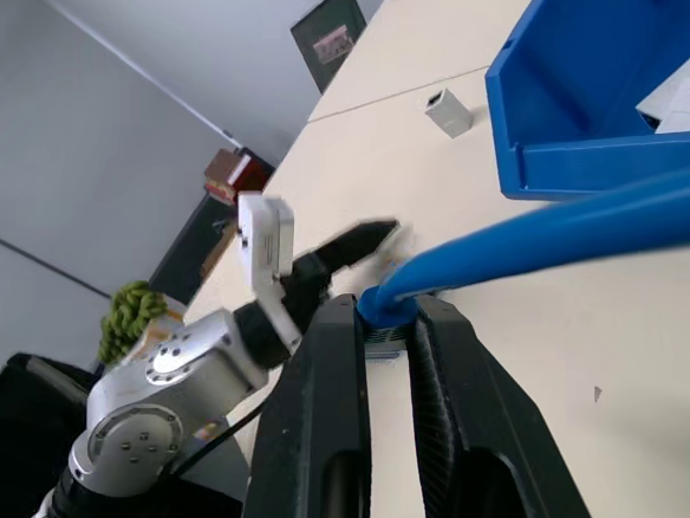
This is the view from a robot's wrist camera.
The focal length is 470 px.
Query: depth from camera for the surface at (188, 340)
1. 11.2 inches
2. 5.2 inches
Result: 1.
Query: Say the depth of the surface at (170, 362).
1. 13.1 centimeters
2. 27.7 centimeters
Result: 2.
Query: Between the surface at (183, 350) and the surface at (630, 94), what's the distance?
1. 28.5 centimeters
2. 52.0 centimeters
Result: 1.
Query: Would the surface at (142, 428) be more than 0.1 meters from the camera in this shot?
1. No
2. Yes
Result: 2.
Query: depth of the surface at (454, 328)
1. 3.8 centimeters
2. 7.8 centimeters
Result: 2.
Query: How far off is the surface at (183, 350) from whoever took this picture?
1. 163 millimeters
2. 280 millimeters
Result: 2.
